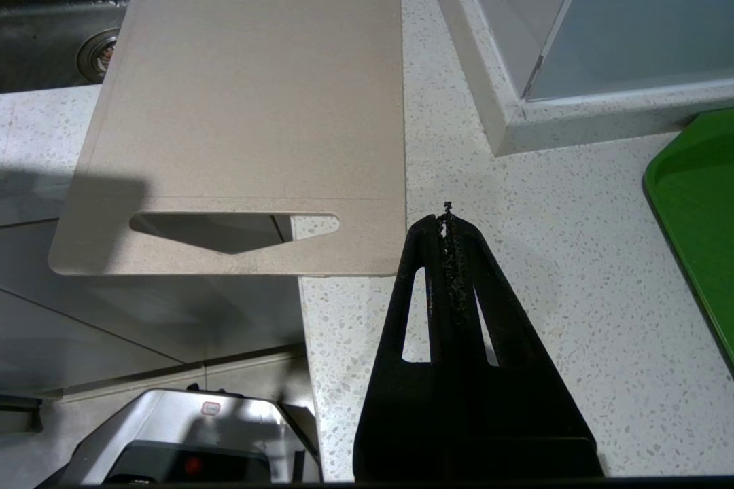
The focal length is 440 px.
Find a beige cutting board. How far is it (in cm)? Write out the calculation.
Position in the image: (247, 123)
Edge pixels: (86, 137), (403, 137)
Span in pixels = 403 - 86 = 317 px
Physical span ≈ 24.1 cm
Depth = focal length × physical span / span in pixels = 440 × 24.1 / 317 = 33.5 cm
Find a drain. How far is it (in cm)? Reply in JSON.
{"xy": [96, 51], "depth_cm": 62.9}
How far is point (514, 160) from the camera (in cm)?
36.4
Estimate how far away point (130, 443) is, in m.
0.81
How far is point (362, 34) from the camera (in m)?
0.40
